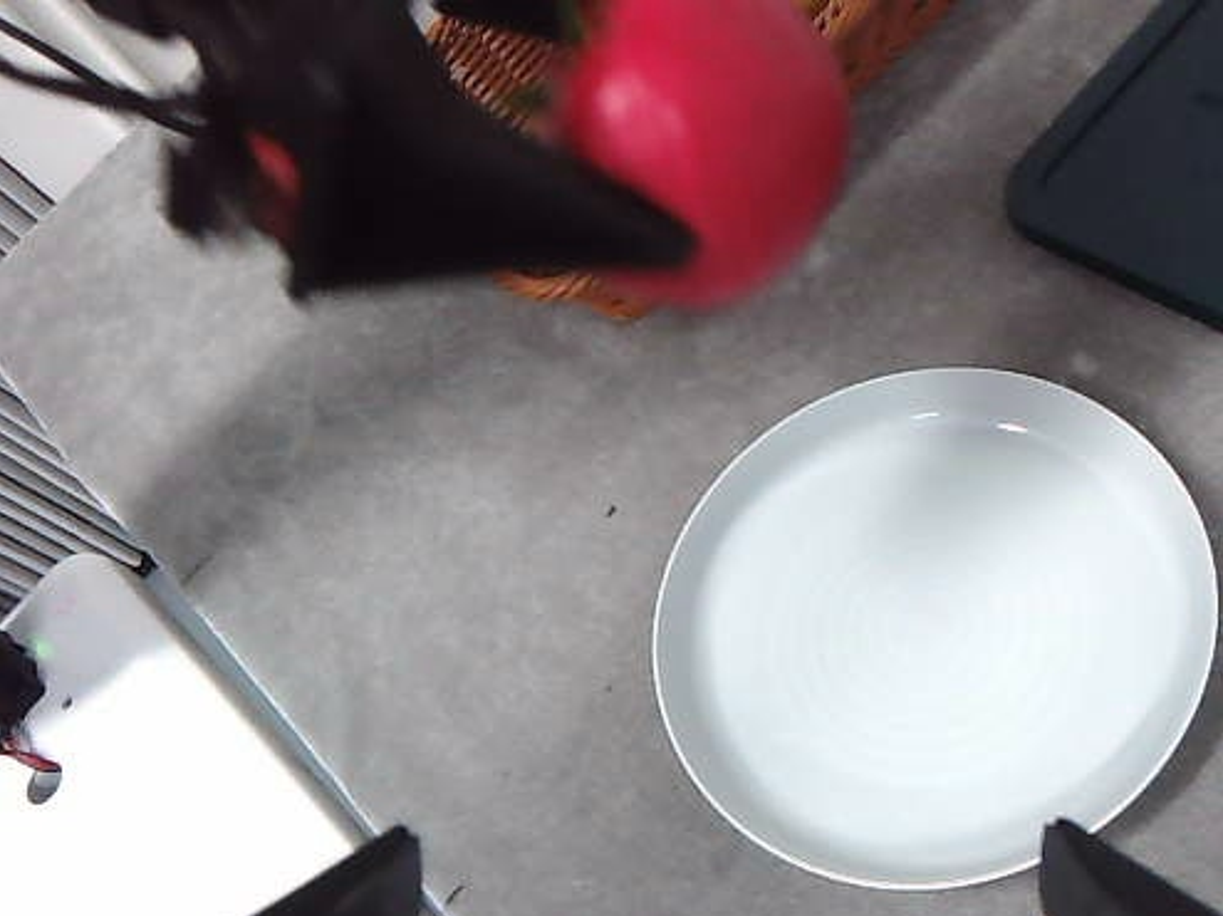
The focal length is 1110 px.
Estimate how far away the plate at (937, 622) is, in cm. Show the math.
Real size ≈ 18.5 cm
Edge pixels: (684, 769), (1183, 486)
Size in the image = √((1183 − 684)² + (769 − 486)²) = 574 px
Depth = focal length × real size ÷ size in the image = 1110 × 18.5 ÷ 574 = 35.8 cm
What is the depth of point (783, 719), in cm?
38.3
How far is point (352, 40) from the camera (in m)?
0.213
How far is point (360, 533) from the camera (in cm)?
49.4
